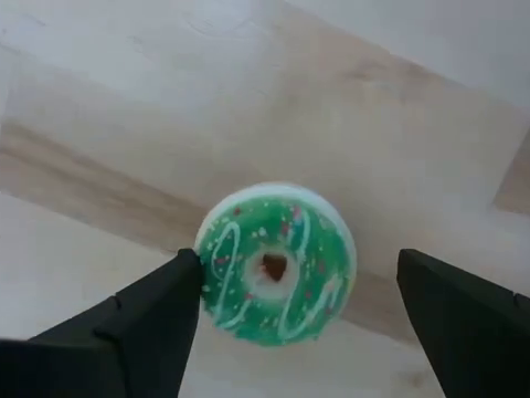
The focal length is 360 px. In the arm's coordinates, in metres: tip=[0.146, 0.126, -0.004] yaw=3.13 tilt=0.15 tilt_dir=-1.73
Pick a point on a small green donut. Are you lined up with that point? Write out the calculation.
Small green donut: pixel (275, 263)
Going straight down, the gripper lands at: (302, 264)
Gap right in the picture ≈ -0.009 m
Gap up in the picture ≈ 0.002 m
Picture right, in the arm's axes = (cos(yaw), sin(yaw)) = (cos(3.13), sin(3.13)) = (-1.000, 0.012)
Picture up, in the arm's axes = (-sin(yaw), cos(yaw)) = (-0.012, -1.000)
Move = gap right × picture right + gap up × picture up = -0.009 × (-1.000, 0.012) + 0.002 × (-0.012, -1.000) = (0.009, -0.002) m
New position = tip + move = (0.146, 0.126) + (0.009, -0.002) = (0.155, 0.124) m
Length of the move = √(0.009² + (-0.002)²) = 0.009 m
Lined up (within 0.02 m)? 0.009 < 0.02, so yes
